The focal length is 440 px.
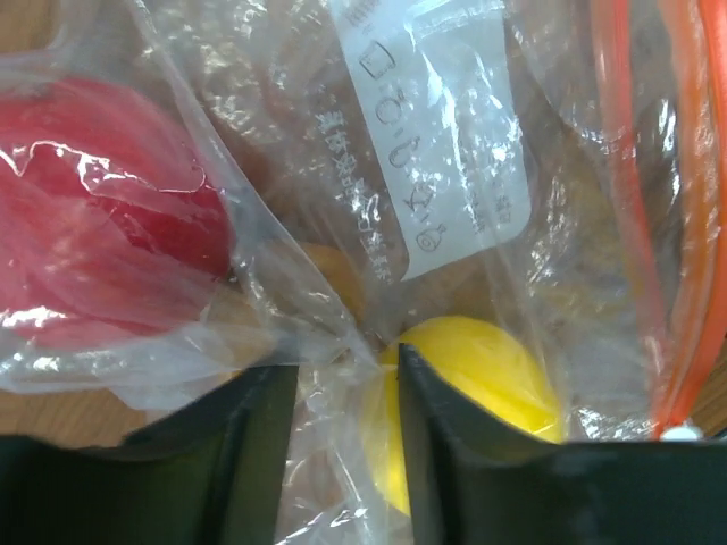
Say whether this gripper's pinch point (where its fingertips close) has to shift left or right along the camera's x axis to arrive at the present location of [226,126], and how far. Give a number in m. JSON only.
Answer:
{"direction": "left", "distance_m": 0.041}

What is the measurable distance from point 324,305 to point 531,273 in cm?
8.8

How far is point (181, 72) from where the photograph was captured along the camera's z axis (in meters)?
0.14

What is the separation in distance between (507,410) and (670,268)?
0.10 m

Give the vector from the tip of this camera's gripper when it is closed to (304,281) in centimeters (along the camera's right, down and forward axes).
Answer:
(-1.8, -2.3, 2.6)

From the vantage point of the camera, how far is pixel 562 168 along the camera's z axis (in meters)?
0.17

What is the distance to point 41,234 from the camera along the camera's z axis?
12.1cm

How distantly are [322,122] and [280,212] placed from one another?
0.04 meters

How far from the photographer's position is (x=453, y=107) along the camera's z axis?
0.15 meters

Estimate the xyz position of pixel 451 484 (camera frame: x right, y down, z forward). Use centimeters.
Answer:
(1.0, 2.7, 5.6)

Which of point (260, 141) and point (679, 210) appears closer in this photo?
point (260, 141)

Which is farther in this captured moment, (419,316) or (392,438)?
(419,316)

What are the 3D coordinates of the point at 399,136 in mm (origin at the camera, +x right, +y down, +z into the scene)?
(10, -50, 157)

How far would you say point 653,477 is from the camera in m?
0.03

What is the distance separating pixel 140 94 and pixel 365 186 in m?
0.08

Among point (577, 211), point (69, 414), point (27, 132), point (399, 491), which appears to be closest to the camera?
point (27, 132)

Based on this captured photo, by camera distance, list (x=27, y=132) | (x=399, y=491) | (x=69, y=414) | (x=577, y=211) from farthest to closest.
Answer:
(x=69, y=414) > (x=577, y=211) > (x=399, y=491) > (x=27, y=132)

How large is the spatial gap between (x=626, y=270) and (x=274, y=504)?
0.16 meters

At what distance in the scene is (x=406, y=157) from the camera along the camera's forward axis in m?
0.16

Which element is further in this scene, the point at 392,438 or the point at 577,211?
the point at 577,211

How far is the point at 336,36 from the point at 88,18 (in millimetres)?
78

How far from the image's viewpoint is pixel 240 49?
0.472ft

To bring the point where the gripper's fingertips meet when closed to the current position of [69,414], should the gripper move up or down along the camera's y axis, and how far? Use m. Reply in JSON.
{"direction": "down", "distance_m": 0.044}

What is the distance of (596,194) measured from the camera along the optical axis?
0.561ft

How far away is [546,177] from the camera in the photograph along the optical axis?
0.557 feet

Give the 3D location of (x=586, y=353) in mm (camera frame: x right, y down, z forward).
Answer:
(101, 36, 207)

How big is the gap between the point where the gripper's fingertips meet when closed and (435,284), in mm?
55
